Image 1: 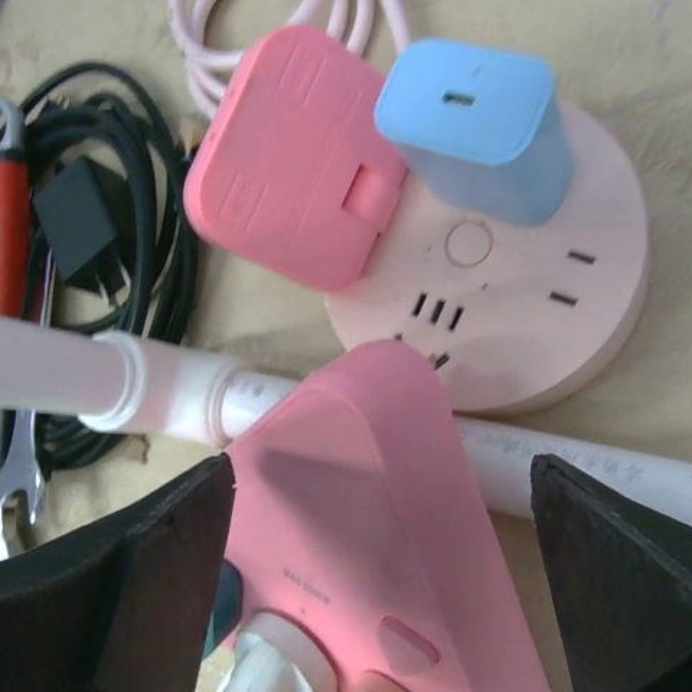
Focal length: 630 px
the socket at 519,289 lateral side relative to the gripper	right
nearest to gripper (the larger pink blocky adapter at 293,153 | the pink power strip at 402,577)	pink power strip
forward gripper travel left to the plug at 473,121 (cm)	5.8
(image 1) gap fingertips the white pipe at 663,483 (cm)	7.4
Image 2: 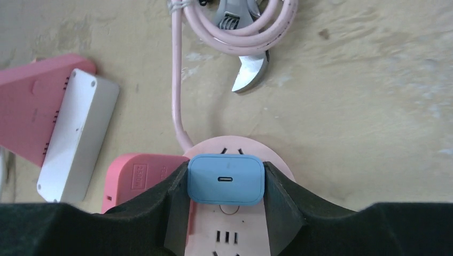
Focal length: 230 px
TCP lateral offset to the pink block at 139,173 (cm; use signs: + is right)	-5.0
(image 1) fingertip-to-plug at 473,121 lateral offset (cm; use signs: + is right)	2.2
